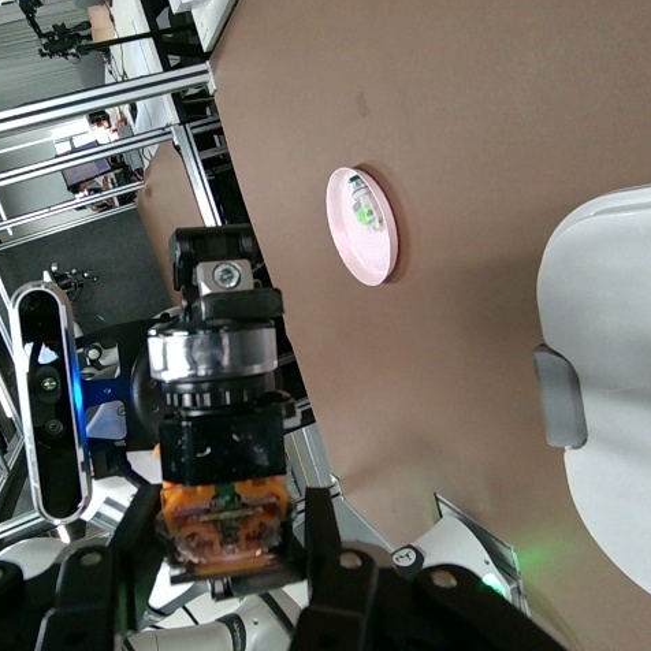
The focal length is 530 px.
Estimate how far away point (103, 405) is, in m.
0.26
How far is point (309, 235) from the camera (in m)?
1.05
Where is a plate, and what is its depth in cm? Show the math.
Location: (368, 248)
Edge pixels: (345, 166), (379, 283)
Apparent span = √((379 − 345)² + (283 − 166)²) = 122 px
Physical span ≈ 18.4 cm
Distance = focal length × physical span ÷ apparent span = 530 × 18.4 ÷ 122 = 79.9 cm
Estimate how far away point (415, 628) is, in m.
0.10
